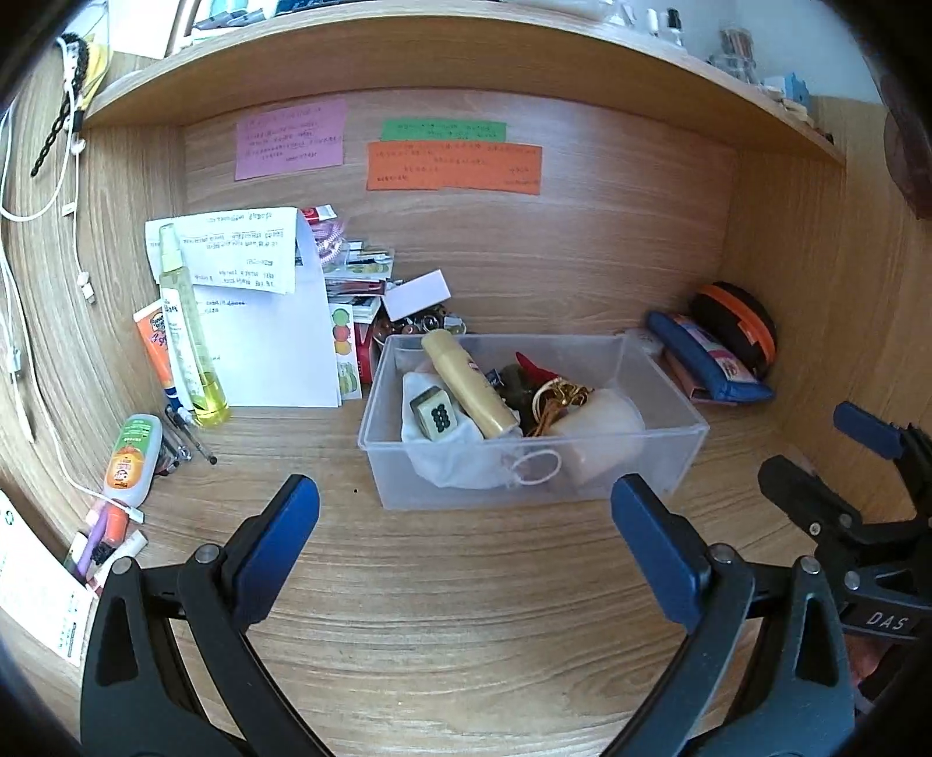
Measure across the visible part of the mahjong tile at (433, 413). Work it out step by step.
Physical span ≈ 2.9 cm
Edge pixels: (417, 422), (453, 404)
Span in the image = √((453 − 417)² + (422 − 404)²) = 40 px
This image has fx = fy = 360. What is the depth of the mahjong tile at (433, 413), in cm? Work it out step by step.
Depth = focal length × physical span ÷ span in the image = 360 × 2.9 ÷ 40 = 26.1 cm
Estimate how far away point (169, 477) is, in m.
0.247
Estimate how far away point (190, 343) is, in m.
0.276
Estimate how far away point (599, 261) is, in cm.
44.4
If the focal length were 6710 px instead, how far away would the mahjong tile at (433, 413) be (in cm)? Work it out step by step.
Depth = focal length × physical span ÷ span in the image = 6710 × 2.9 ÷ 40 = 486.5 cm
